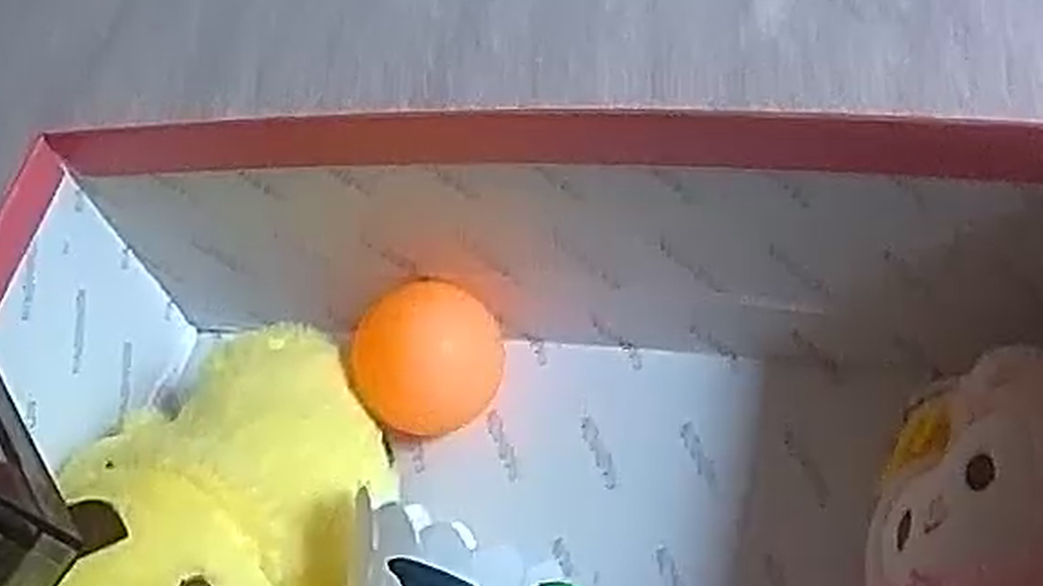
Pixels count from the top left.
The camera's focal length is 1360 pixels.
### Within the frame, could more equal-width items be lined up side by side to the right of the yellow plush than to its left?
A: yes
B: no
A

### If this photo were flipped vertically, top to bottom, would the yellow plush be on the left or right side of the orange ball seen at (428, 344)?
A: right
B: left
B

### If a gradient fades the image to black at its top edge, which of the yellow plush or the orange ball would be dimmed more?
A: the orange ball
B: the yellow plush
A

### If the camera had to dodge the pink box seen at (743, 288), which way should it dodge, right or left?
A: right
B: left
B

